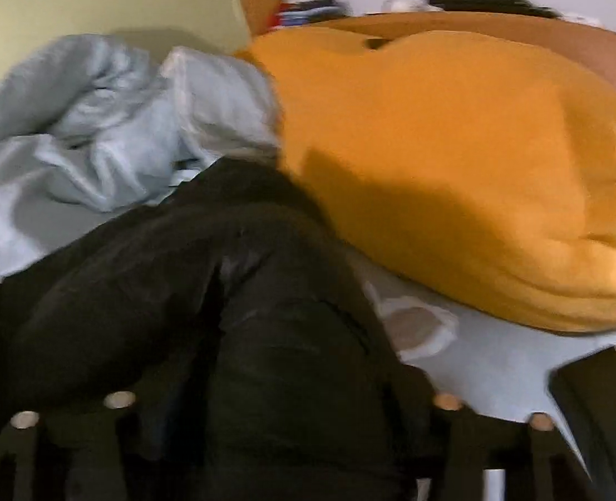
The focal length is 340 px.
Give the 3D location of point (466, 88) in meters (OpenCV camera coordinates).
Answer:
(0.104, -0.102, 0.184)

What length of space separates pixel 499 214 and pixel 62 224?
45.2 centimetres

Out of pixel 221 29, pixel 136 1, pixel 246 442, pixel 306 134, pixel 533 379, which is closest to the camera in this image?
pixel 246 442

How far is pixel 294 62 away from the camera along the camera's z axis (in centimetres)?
39.6

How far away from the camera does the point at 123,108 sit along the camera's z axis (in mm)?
434

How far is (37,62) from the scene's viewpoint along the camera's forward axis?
14.55 inches

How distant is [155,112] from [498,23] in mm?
457

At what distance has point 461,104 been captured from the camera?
18.7 centimetres

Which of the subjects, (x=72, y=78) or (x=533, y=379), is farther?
(x=72, y=78)

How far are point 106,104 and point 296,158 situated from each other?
1.176 feet

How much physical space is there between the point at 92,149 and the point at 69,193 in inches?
2.88

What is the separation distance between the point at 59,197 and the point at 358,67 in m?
0.384

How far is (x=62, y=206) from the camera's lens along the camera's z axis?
34.9 centimetres

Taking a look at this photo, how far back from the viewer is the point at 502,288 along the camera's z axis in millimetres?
188

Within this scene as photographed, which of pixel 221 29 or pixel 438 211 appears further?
pixel 221 29

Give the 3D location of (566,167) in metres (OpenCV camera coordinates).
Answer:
(0.141, -0.043, 0.142)

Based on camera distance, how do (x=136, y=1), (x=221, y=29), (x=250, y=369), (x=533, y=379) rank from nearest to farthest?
(x=250, y=369)
(x=533, y=379)
(x=136, y=1)
(x=221, y=29)

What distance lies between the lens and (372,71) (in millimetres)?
257

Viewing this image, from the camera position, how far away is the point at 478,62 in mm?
181

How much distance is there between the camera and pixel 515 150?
163 mm

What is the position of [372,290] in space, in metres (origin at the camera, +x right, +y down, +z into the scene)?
(0.054, 0.033, 0.280)

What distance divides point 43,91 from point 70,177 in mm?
214
